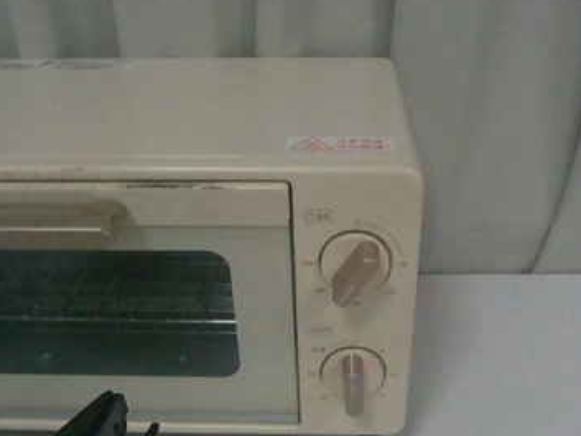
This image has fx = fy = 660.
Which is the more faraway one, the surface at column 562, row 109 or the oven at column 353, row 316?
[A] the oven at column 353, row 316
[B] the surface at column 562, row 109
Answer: B
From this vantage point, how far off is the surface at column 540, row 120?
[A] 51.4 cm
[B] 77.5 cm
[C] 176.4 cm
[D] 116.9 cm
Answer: A
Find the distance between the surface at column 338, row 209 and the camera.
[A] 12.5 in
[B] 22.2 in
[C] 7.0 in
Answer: A
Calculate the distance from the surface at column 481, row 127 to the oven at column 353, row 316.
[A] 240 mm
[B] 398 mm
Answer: A
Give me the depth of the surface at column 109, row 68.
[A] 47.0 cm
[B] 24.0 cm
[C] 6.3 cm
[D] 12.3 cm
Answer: A
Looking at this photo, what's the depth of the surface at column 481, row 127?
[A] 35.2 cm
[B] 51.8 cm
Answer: B
